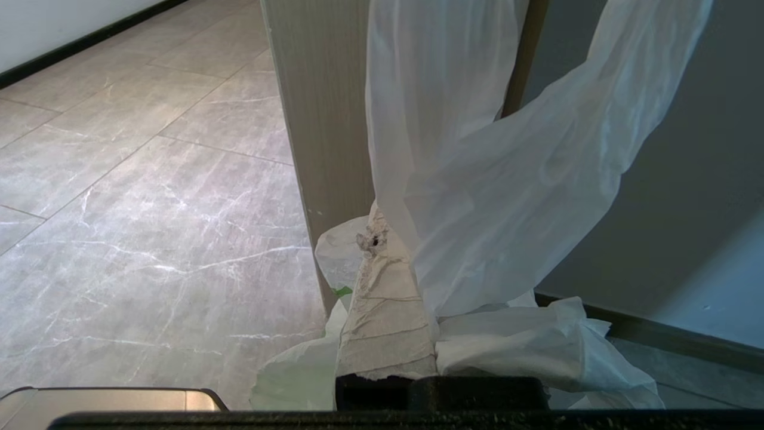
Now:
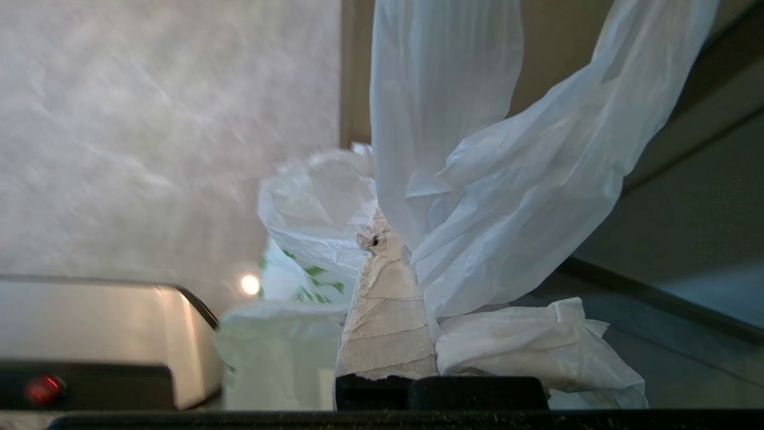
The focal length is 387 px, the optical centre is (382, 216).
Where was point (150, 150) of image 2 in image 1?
[164, 245]
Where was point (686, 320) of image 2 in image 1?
[706, 361]
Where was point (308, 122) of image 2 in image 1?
[301, 213]
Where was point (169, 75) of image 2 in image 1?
[189, 189]
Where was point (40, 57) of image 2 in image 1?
[91, 186]
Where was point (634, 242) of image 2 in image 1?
[599, 260]
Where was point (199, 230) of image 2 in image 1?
[197, 307]
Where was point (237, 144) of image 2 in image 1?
[239, 235]
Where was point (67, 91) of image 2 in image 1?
[105, 208]
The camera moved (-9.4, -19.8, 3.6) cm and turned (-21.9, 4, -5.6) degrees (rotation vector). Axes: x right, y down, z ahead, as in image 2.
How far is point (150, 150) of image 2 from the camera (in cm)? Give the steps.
In image 1: (164, 245)
Lens distortion: small
Without the rotation = (164, 245) rotated by (21.9, -4, 5.6) degrees = (118, 65)
Disparity in y = 65 − 150 = -85 px
Pixels from centre = 65 − 216 = -151 px
Depth = (focal length × move down − pixels from centre × move ahead) / disparity = (387 × (-19.8) − (-151) × 3.6) / (-85) = (-7662.6 − (-543.6)) / (-85) = -7119 / (-85) = 83.8 cm
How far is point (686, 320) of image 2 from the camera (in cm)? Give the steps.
In image 1: (706, 361)
Lens distortion: small
Without the rotation = (706, 361) rotated by (21.9, -4, 5.6) degrees = (634, 229)
Disparity in y = 229 − 320 = -91 px
Pixels from centre = 229 − 216 = 13 px
Depth = (focal length × move down − pixels from centre × move ahead) / disparity = (387 × (-19.8) − 13 × 3.6) / (-91) = (-7662.6 − 46.8) / (-91) = -7709.4 / (-91) = 84.7 cm
